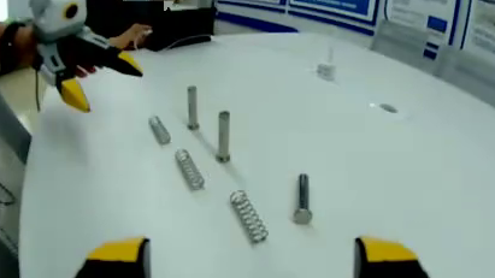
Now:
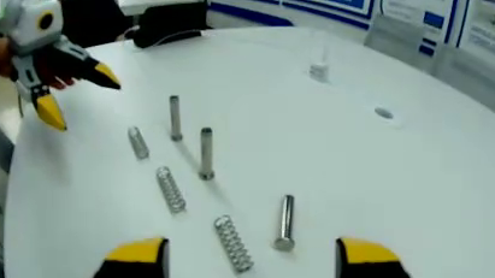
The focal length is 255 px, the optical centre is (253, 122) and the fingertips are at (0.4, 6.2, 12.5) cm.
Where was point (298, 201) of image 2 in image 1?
[312, 180]
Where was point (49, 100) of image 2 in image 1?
[74, 83]
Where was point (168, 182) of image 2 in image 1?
[187, 163]
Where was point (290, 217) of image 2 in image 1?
[306, 193]
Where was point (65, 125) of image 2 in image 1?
[88, 107]
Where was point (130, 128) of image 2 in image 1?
[151, 117]
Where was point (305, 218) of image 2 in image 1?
[318, 195]
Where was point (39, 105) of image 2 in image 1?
[63, 87]
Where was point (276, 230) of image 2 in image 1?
[293, 204]
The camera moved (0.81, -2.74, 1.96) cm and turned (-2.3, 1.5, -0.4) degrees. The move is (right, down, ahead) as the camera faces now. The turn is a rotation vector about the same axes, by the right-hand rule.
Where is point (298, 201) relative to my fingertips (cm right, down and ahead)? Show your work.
Match in image 1: (312, 180)
Lens distortion: small
Corrected for the turn = (312, 180) rotated by (2.3, -1.5, 0.4) degrees = (304, 169)
Shift in y = 169 - 201 = -32 px
Pixels from centre = 169 - 122 = 47 px
Depth = (focal length * move down - pixels from centre * move ahead) / shift = (255 * (-2.74) - 47 * 1.96) / (-32) = (-698.7 - 92.12) / (-32) = -790.82 / (-32) = 24.7 cm
Right of the camera: about 4.6 cm
Down from the camera: about 8.0 cm
Offset = (right, down, depth) - fingertips = (4.6, 8.0, 24.7) - (0.4, 6.2, 12.5) = (4.2, 1.8, 12.2) cm
Would the fingertips close on that exact spot? no
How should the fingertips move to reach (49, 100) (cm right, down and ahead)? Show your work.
Match in image 1: (74, 83)
Lens distortion: too large to triangulate
Depth by eye: about 19.9 cm
Right of the camera: about -20.9 cm
Down from the camera: about -2.2 cm
Offset = (right, down, depth) - fingertips = (-20.9, -2.2, 19.9) - (0.4, 6.2, 12.5) = (-21.3, -8.4, 7.4) cm
Would the fingertips close on that exact spot? no
